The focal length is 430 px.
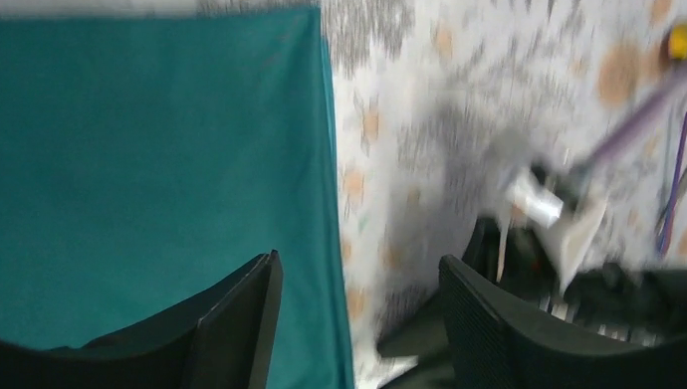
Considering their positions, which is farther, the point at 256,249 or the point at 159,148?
the point at 256,249

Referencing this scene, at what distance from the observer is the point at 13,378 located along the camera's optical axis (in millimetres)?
41

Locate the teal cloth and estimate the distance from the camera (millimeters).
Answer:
[129,160], 200 millimeters

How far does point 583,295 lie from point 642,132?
18.4 cm

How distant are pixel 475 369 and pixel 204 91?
167 mm

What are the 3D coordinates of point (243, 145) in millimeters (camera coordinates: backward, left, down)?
(-216, 50, -24)

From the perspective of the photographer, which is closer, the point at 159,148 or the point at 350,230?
the point at 159,148

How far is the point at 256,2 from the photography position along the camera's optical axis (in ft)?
0.652

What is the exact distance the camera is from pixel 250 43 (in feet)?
0.666

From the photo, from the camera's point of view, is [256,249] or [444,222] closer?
[256,249]

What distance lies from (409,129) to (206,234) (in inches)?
4.96

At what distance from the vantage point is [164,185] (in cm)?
20.8

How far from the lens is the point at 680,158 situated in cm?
35.2

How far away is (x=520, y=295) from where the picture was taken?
20.6 cm

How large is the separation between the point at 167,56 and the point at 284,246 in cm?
11.1

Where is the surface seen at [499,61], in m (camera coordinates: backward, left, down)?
(-0.257, -0.095, -0.081)

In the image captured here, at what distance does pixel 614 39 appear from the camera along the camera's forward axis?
11.26 inches

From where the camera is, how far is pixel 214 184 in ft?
0.711
